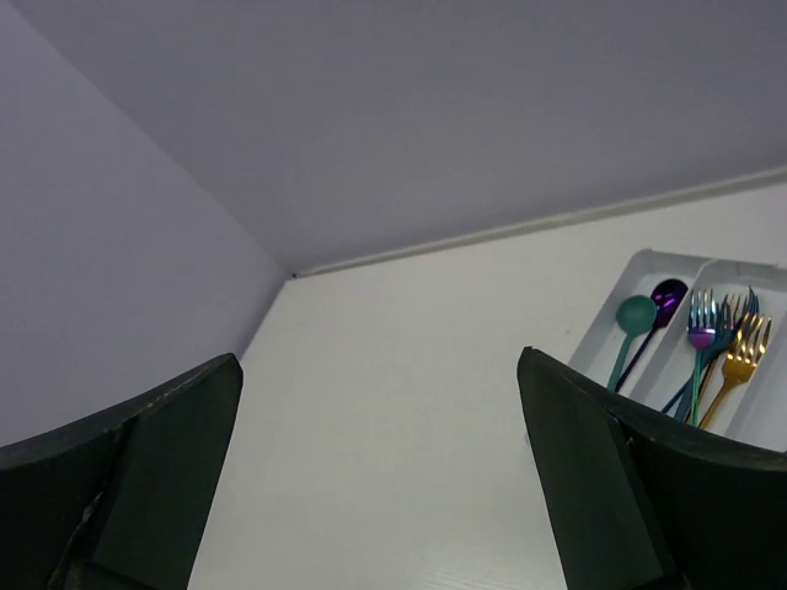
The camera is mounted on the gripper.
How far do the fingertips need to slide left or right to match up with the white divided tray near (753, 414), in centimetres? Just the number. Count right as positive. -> +31.4
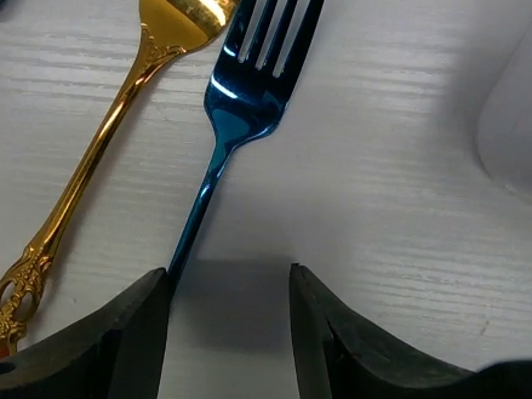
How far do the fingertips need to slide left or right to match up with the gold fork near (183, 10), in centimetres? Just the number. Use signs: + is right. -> -1.3
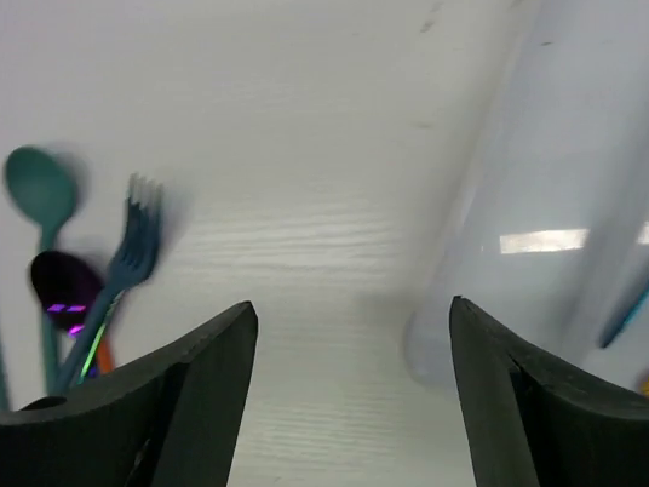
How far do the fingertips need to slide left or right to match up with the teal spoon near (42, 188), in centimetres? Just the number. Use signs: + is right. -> -17.9
